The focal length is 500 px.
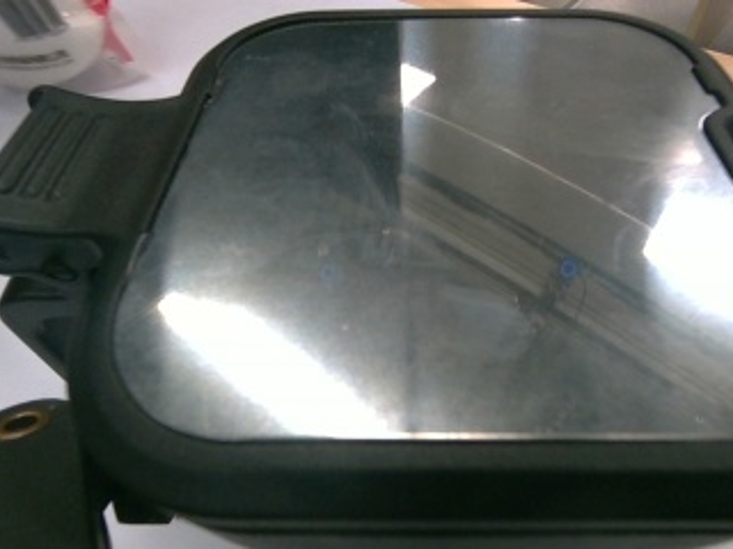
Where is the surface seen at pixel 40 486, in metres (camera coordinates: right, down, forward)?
(-0.039, 0.025, 0.062)

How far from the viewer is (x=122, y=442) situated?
0.215 ft

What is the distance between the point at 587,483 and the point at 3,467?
7.2 centimetres

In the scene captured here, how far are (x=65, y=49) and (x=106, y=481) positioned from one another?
28.6 centimetres

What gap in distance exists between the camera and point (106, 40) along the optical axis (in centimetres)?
29.2

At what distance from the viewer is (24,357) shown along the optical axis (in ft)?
0.595

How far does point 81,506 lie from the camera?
5.9 centimetres

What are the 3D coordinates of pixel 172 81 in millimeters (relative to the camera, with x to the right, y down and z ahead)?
(-106, -107, 282)

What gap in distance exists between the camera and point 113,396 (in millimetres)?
69

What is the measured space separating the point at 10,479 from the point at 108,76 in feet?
0.939

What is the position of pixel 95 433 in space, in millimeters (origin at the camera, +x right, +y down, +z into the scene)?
(-35, 21, 67)

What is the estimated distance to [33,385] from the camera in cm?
17.4

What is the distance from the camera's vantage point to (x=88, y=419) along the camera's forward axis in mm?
69

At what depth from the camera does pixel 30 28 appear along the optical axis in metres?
0.266

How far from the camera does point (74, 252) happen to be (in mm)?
86
